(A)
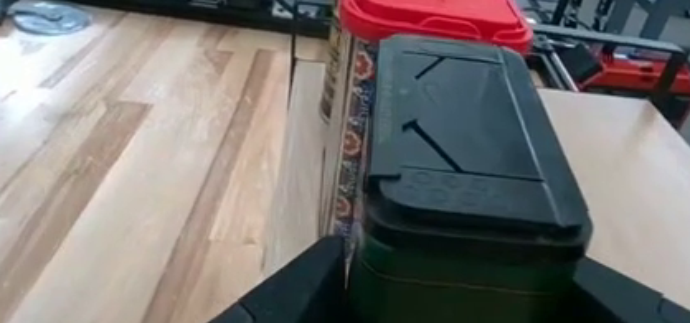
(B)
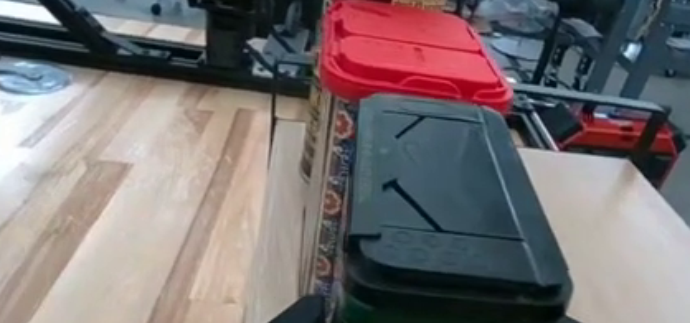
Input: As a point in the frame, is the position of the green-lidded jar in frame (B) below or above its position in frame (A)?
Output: Below.
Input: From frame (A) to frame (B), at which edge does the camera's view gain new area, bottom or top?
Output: Top.
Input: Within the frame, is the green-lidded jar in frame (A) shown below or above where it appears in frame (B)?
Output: Above.
